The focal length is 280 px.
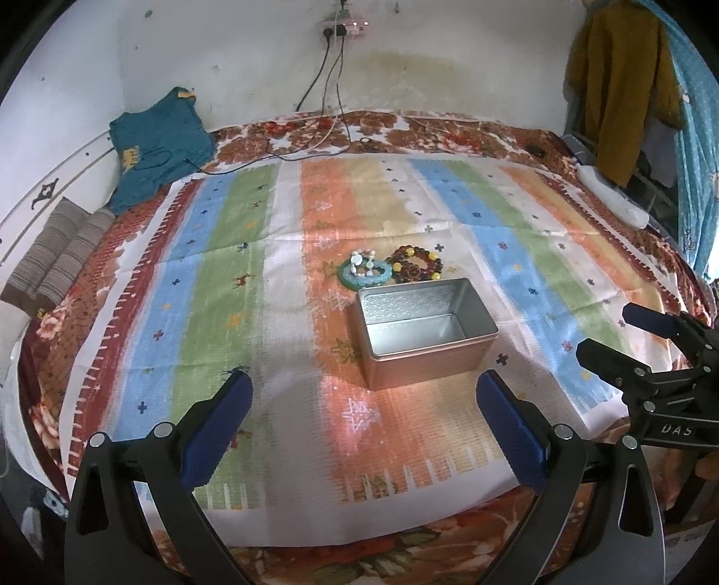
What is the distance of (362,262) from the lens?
43.5 centimetres

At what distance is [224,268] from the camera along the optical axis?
1.361 ft

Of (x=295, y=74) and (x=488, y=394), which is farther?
(x=295, y=74)

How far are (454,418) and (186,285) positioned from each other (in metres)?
0.433

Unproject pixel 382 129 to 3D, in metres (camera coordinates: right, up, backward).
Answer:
(0.067, 0.618, -0.891)

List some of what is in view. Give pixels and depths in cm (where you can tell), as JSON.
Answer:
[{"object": "white power strip", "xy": [610, 203]}, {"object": "striped cloth", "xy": [225, 270], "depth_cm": 41.1}, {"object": "striped cushion", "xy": [56, 249]}, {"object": "teal garment", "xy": [157, 144], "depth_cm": 65.6}, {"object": "open silver tin box", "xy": [424, 331], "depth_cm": 34.8}, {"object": "floral bedspread", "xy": [404, 131], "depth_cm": 89.5}]

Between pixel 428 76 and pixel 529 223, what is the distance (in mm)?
802

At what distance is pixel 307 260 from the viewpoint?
17.10 inches

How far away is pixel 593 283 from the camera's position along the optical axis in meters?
0.435

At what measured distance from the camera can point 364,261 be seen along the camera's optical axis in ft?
1.430

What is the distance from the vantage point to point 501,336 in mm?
332

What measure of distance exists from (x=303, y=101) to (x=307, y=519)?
48.35 inches

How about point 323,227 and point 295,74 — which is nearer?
point 323,227

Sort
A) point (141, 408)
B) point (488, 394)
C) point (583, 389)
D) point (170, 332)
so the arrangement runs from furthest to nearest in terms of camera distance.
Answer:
point (170, 332)
point (583, 389)
point (141, 408)
point (488, 394)

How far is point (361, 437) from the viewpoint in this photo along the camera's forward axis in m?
0.251

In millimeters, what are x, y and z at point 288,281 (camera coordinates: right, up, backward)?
(-113, 23, -399)

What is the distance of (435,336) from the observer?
0.343 meters

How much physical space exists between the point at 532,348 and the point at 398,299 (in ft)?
0.659
